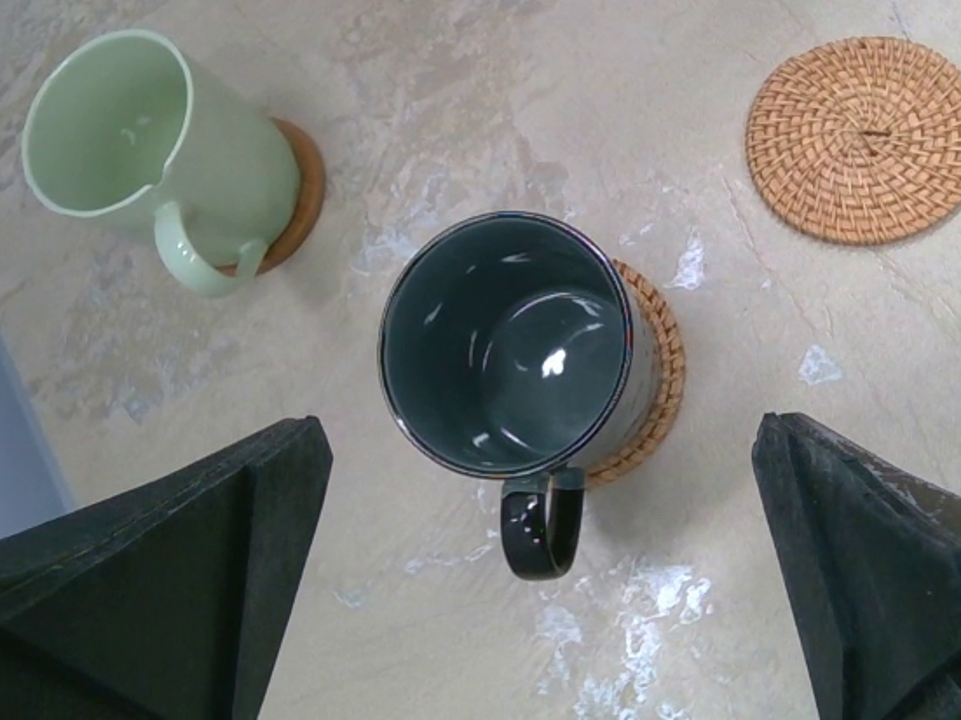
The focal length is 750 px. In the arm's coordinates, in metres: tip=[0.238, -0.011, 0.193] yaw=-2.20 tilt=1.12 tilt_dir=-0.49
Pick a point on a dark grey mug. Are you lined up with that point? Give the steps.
Dark grey mug: pixel (518, 366)
Going straight down, the gripper lands at: (679, 478)
Gap right in the picture ≈ -0.068 m
Gap up in the picture ≈ 0.049 m
Picture right, in the arm's axes = (cos(yaw), sin(yaw)) = (cos(-2.20), sin(-2.20)) = (-0.589, -0.808)
Picture up, in the arm's axes = (-sin(yaw), cos(yaw)) = (0.808, -0.589)
Move = gap right * picture right + gap up * picture up = -0.068 * (-0.589, -0.808) + 0.049 * (0.808, -0.589) = (0.080, 0.026) m
Goal = tip + move = (0.238, -0.011) + (0.080, 0.026) = (0.318, 0.015) m
Length of the move = sqrt(0.080^2 + 0.026^2) = 0.084 m
Lined up (within 0.02 m)? 0.084 >= 0.02, so no
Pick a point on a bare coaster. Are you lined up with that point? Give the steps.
Bare coaster: pixel (867, 122)
Going straight down, the gripper lands at: (679, 478)
Gap right in the picture ≈ 0.088 m
Gap up in the picture ≈ 0.149 m
Picture right, in the arm's axes = (cos(yaw), sin(yaw)) = (cos(-2.20), sin(-2.20)) = (-0.589, -0.808)
Picture up, in the arm's axes = (-sin(yaw), cos(yaw)) = (0.808, -0.589)
Move = gap right * picture right + gap up * picture up = 0.088 * (-0.589, -0.808) + 0.149 * (0.808, -0.589) = (0.069, -0.159) m
Goal = tip + move = (0.238, -0.011) + (0.069, -0.159) = (0.307, -0.170) m
Length of the move = sqrt(0.069^2 + (-0.159)^2) = 0.173 m
Lined up (within 0.02 m)? 0.173 >= 0.02, so no
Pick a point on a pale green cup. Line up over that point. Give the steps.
Pale green cup: pixel (210, 180)
Going straight down, the gripper lands at: (679, 478)
Gap right in the picture ≈ -0.189 m
Gap up in the picture ≈ 0.124 m
Picture right, in the arm's axes = (cos(yaw), sin(yaw)) = (cos(-2.20), sin(-2.20)) = (-0.589, -0.808)
Picture up, in the arm's axes = (-sin(yaw), cos(yaw)) = (0.808, -0.589)
Move = gap right * picture right + gap up * picture up = -0.189 * (-0.589, -0.808) + 0.124 * (0.808, -0.589) = (0.212, 0.080) m
Goal = tip + move = (0.238, -0.011) + (0.212, 0.080) = (0.450, 0.069) m
Length of the move = sqrt(0.212^2 + 0.080^2) = 0.227 m
Lined up before the move (within 0.02 m)? 0.227 >= 0.02, so no
